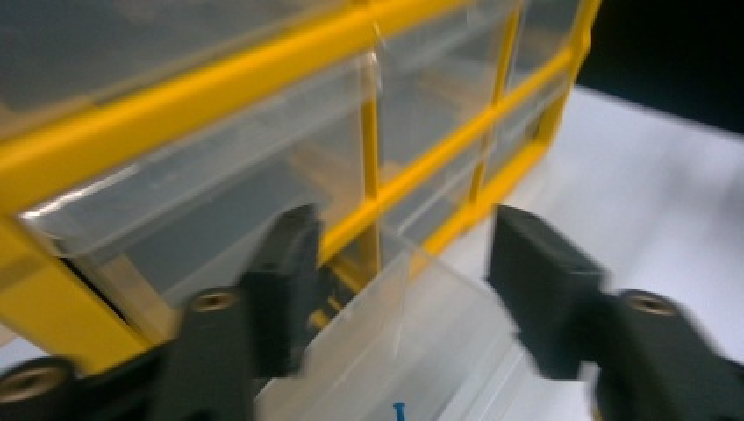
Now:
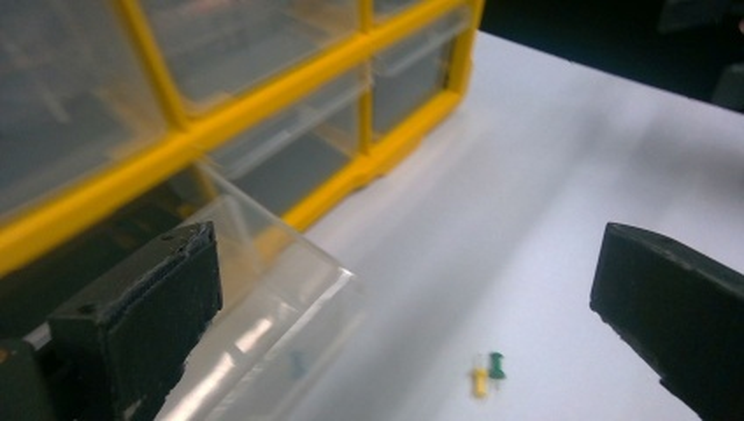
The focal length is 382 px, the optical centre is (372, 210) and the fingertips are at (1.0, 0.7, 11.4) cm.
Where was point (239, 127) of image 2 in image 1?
[407, 191]
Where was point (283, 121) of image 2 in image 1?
[434, 184]
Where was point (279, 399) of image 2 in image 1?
out of view
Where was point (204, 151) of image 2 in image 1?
[382, 213]
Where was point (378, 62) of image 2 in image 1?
[498, 128]
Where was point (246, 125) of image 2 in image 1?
[412, 190]
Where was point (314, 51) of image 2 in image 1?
[459, 125]
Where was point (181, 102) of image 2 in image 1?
[377, 175]
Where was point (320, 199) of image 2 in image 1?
[436, 243]
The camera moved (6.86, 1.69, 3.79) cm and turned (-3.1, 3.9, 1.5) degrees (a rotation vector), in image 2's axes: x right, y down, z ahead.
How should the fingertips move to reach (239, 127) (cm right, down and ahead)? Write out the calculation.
Same point in image 1: (407, 191)
Lens distortion: small
Without the rotation = (407, 191) rotated by (3.1, -3.9, -1.5) degrees = (380, 170)
Shift in x = 380 − 239 = 141 px
Pixels from centre = 380 − 372 = 8 px
Depth = (focal length × move right − pixels from centre × move ahead) ÷ shift = (382 × 6.86 − 8 × 3.79) ÷ 141 = (2620.52 − 30.32) ÷ 141 = 2590.2 ÷ 141 = 18.4 cm
Right of the camera = (x − centre x) × depth ÷ focal length = (239 − 372) × 18.4 ÷ 382 = -6.4 cm
Down from the camera = (y − centre y) × depth ÷ focal length = (127 − 210) × 18.4 ÷ 382 = -4.0 cm
From the fingertips = (right, down, depth) − fingertips = (-6.4, -4.0, 18.4) − (1.0, 0.7, 11.4) = (-7.4, -4.7, 7.0) cm
Between the fingers? no
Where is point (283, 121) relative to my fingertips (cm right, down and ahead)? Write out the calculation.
Same point in image 1: (434, 184)
Lens distortion: small
Without the rotation = (434, 184) rotated by (3.1, -3.9, -1.5) degrees = (407, 162)
Shift in x = 407 − 283 = 124 px
Pixels from centre = 407 − 372 = 35 px
Depth = (focal length × move right − pixels from centre × move ahead) ÷ shift = (382 × 6.86 − 35 × 3.79) ÷ 124 = (2620.52 − 132.65) ÷ 124 = 2487.87 ÷ 124 = 20.1 cm
Right of the camera = (x − centre x) × depth ÷ focal length = (283 − 372) × 20.1 ÷ 382 = -4.7 cm
Down from the camera = (y − centre y) × depth ÷ focal length = (121 − 210) × 20.1 ÷ 382 = -4.7 cm
From the fingertips = (right, down, depth) − fingertips = (-4.7, -4.7, 20.1) − (1.0, 0.7, 11.4) = (-5.7, -5.4, 8.7) cm
Between the fingers? no
